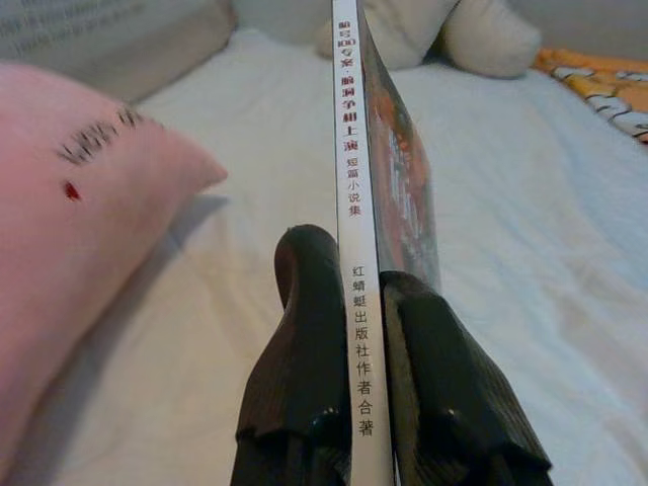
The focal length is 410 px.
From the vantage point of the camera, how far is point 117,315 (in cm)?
28.9

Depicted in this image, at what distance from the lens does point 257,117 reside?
1.980 ft

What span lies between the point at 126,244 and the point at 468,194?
14.24 inches

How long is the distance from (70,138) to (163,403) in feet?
0.540

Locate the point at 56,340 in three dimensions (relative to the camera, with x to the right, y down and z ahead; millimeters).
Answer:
(-142, 50, 215)

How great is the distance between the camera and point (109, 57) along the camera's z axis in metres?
0.578

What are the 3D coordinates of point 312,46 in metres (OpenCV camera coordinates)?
(-0.037, -0.474, 0.979)

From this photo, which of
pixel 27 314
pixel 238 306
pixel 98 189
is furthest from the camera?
pixel 238 306

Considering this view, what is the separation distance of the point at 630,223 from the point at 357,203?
48.2cm

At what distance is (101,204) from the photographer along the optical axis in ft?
0.783

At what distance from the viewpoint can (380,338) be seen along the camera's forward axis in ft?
0.251

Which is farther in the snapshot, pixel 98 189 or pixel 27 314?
pixel 98 189

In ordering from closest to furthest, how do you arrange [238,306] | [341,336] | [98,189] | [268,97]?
1. [341,336]
2. [98,189]
3. [238,306]
4. [268,97]

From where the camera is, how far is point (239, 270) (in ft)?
1.113

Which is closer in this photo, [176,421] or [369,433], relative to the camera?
[369,433]

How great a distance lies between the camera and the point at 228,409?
0.782ft

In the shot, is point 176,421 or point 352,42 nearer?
point 352,42

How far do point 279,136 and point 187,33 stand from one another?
0.414 m

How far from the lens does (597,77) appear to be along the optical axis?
3.028 feet

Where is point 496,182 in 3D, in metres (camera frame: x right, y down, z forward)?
(0.205, -0.076, 0.502)

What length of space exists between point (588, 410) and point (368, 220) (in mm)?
254

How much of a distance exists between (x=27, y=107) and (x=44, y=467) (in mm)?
198

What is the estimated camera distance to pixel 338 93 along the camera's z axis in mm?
108
